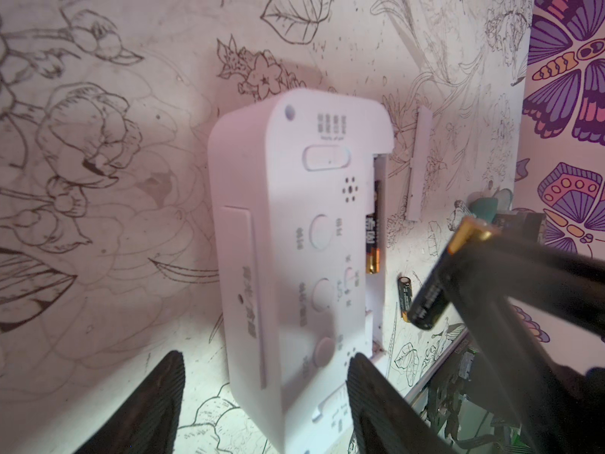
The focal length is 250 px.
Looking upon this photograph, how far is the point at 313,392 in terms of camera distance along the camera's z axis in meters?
0.102

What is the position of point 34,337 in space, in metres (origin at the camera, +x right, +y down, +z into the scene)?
(-0.087, 0.034, 0.072)

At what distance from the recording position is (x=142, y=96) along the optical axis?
3.41 inches

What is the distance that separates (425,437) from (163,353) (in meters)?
0.096

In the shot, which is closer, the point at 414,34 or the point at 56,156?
the point at 56,156

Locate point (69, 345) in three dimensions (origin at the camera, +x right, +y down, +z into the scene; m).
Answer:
(-0.081, 0.039, 0.079)

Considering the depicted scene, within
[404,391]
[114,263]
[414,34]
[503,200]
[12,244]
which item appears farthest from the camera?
[503,200]

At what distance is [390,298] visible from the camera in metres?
0.246

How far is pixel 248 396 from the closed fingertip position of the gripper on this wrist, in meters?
0.025

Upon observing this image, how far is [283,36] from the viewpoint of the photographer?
12.9 centimetres

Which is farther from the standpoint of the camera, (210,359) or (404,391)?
(404,391)

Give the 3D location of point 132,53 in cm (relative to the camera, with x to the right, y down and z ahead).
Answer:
(-6.1, -5.9, 8.3)

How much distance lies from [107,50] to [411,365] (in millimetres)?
348

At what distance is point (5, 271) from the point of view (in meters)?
0.065

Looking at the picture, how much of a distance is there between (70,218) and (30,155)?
0.021 meters

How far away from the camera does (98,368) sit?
86 millimetres

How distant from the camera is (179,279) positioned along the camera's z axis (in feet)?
0.342

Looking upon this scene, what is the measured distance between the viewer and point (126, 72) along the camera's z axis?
8.2cm

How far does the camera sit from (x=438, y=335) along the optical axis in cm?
34.8

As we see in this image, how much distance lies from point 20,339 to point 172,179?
0.228ft

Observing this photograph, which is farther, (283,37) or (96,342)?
(283,37)

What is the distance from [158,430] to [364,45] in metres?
0.214

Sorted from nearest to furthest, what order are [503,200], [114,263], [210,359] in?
1. [114,263]
2. [210,359]
3. [503,200]

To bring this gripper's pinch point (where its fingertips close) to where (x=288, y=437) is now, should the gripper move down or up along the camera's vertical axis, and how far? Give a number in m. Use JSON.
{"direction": "down", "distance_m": 0.023}

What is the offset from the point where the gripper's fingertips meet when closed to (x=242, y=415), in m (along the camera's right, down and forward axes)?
(-0.020, 0.047, 0.042)

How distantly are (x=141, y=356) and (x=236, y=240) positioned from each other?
0.200ft

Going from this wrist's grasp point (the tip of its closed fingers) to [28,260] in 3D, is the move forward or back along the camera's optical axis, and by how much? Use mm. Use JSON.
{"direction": "back", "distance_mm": 26}
